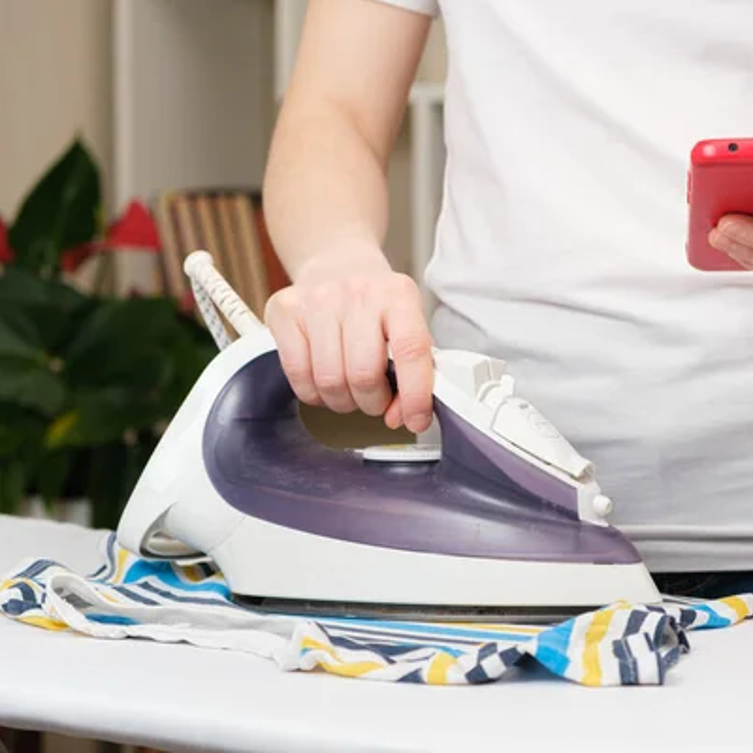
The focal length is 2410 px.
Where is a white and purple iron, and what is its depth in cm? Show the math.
Pixel: (377, 497)
Edge pixels: (159, 448), (648, 573)
Span in pixels = sqrt((648 - 159)^2 + (573 - 448)^2) = 505 px
Physical span: about 26.3 cm
Distance = focal length * physical span / span in pixels = 2410 * 26.3 / 505 = 125.5 cm
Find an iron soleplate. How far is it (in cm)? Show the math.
Pixel: (413, 612)
Edge pixels: (232, 597), (605, 605)
Span in pixels = sqrt((605 - 232)^2 + (605 - 597)^2) = 373 px
Physical span: about 19.1 cm
Distance = focal length * physical span / span in pixels = 2410 * 19.1 / 373 = 123.4 cm
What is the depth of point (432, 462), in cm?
129.6
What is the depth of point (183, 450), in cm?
129.8
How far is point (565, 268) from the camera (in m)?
1.348
